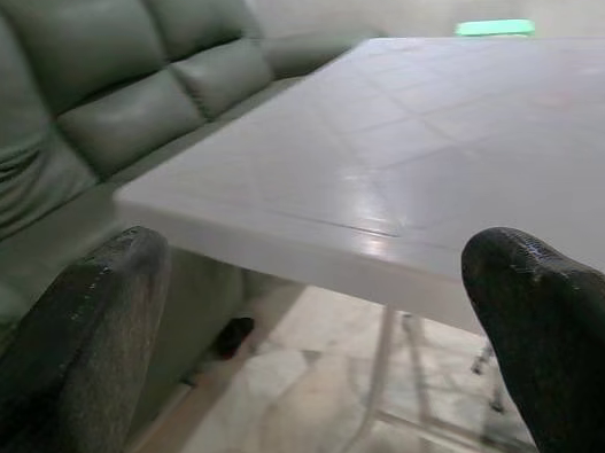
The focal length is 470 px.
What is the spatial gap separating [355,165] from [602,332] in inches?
15.89

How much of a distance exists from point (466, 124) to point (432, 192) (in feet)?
0.588

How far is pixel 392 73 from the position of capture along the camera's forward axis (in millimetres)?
819

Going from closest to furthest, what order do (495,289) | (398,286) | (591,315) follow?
(591,315), (495,289), (398,286)

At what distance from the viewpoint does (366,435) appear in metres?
0.924

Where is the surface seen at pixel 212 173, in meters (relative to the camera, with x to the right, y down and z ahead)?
(-0.094, -0.055, 0.484)

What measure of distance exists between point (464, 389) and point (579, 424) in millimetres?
1093

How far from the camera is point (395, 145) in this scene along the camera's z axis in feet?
1.648

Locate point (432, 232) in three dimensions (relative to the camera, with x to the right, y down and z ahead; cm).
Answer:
(9.4, 0.5, 34.7)

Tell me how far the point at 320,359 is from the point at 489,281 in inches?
44.74

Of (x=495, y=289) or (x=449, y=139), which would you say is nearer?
(x=495, y=289)

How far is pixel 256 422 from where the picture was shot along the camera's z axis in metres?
1.042

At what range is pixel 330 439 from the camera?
98.7 cm

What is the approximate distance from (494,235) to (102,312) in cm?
7.4

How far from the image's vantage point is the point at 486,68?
0.811 m

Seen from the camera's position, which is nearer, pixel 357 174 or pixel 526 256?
pixel 526 256

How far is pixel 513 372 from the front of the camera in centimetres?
8.7

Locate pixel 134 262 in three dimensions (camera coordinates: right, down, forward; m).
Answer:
(-0.029, 0.006, 0.079)

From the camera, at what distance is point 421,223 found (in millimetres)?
360

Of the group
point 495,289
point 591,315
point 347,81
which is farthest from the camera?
point 347,81

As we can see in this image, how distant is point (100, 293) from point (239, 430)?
1.064 metres

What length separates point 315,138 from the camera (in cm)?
54.4
